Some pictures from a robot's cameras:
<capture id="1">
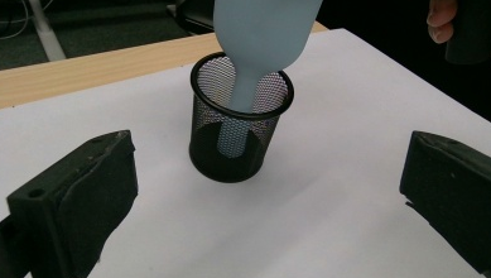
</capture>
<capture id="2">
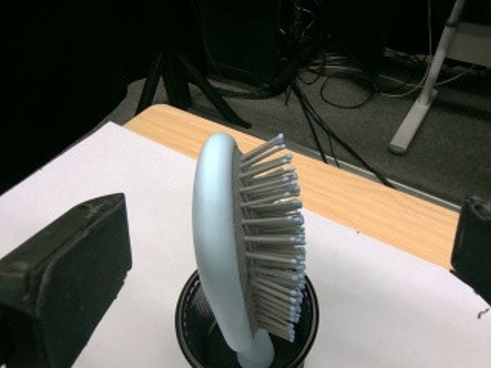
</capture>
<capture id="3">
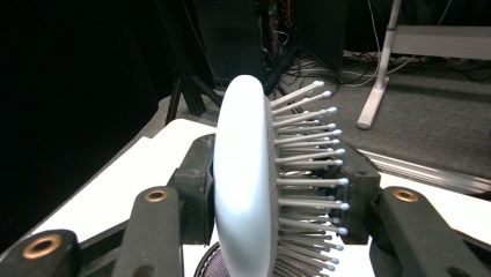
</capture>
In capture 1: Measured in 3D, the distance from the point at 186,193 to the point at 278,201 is 9.2 cm.
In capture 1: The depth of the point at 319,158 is 32.8 cm.
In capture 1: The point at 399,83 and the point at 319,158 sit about 27.5 cm from each other.
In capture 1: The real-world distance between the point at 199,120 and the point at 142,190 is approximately 8.7 cm.
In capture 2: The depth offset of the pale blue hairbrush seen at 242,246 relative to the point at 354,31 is -147.5 cm.
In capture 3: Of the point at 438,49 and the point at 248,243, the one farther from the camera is the point at 438,49.
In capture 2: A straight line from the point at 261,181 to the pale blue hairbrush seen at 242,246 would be 2.4 cm long.
